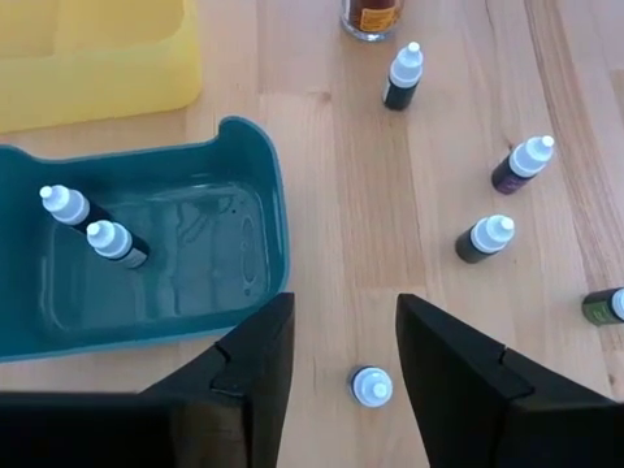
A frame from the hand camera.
Input: Measured directly from the gripper's fingertips, is the loose bottle more than 50 millimetres away? Answer in JSON.
Output: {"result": true}
Input: To get the loose bottle over to the teal tray near (198, 247), would it have to go right or left in the image? Answer in JSON.
Output: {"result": "left"}
Input: Is the teal tray near (198, 247) down or up from the loose bottle, going by the image? Answer in JSON.
Output: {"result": "up"}
Input: Would the fingertips end up short of the teal tray near (198, 247) if the gripper moved forward exactly 60 millimetres? Answer in JSON.
Output: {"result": true}
